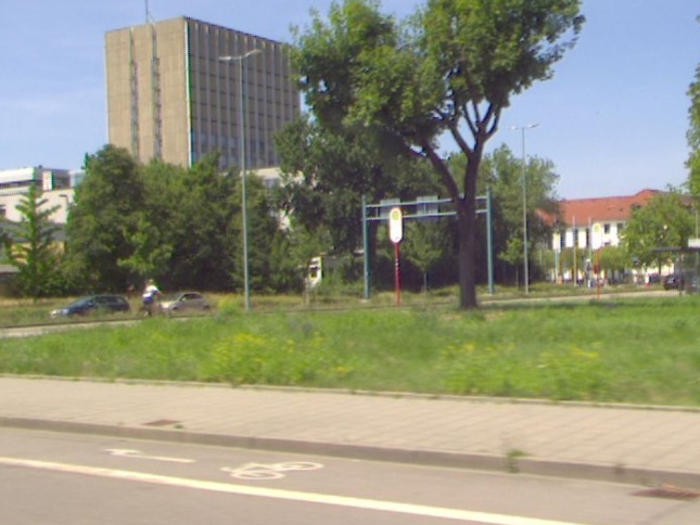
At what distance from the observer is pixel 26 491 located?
8786 mm

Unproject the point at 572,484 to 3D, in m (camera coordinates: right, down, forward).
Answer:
(1.83, 1.75, 8.55)

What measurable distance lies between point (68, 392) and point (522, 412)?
710 centimetres

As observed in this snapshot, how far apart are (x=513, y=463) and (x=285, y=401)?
16.3 feet

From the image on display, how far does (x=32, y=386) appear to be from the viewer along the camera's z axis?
54.3 ft

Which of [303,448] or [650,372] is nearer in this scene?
[303,448]

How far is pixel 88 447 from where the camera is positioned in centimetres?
1137

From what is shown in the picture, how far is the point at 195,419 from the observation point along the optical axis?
40.5ft

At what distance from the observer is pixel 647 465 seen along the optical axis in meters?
8.51

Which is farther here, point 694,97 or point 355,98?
point 694,97

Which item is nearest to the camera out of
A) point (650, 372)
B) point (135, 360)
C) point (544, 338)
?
point (650, 372)

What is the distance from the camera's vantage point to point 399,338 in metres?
20.2

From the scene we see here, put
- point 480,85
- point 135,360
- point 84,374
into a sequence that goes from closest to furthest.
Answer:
1. point 84,374
2. point 135,360
3. point 480,85

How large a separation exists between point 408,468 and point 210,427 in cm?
301

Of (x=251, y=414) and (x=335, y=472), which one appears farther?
(x=251, y=414)

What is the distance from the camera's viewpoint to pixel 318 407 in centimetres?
1291

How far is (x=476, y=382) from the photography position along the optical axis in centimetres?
1284

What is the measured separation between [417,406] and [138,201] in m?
68.6

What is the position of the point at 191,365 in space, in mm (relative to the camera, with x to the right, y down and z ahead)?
(-2359, 1501, 16386)

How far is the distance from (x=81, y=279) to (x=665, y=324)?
5878 centimetres

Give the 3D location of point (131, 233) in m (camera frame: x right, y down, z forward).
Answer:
(-15.20, -1.93, 77.40)

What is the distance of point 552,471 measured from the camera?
8.82m

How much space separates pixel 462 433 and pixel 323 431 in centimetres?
148
